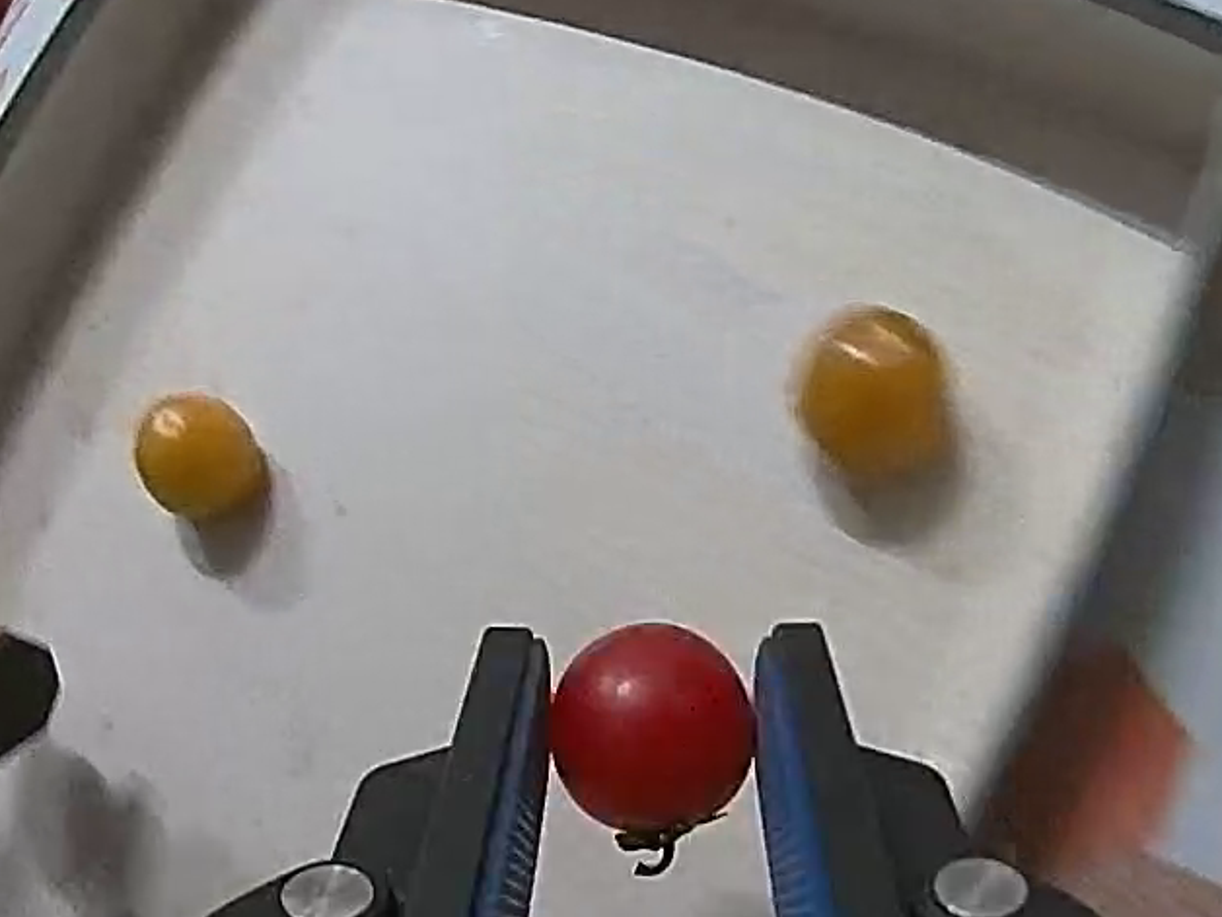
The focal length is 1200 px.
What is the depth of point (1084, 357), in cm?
17.1
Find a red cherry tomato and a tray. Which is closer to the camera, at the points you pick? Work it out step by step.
Red cherry tomato: pixel (656, 736), depth ≈ 10.8 cm
Tray: pixel (462, 148), depth ≈ 21.4 cm
Depths: 10.8 < 21.4
Closer to the camera: red cherry tomato
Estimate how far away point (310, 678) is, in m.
0.190
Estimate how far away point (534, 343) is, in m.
0.197
